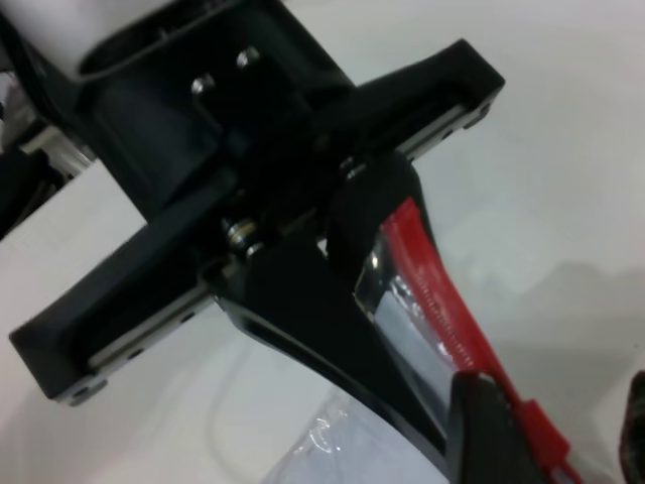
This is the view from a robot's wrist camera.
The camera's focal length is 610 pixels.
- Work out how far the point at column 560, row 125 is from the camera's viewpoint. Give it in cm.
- 29.7 cm.
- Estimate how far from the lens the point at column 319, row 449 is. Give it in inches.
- 10.0 in.
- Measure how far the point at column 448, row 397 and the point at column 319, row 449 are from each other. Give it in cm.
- 15.4 cm.
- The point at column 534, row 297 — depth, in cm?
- 25.4 cm.
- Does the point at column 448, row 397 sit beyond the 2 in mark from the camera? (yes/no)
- Yes.
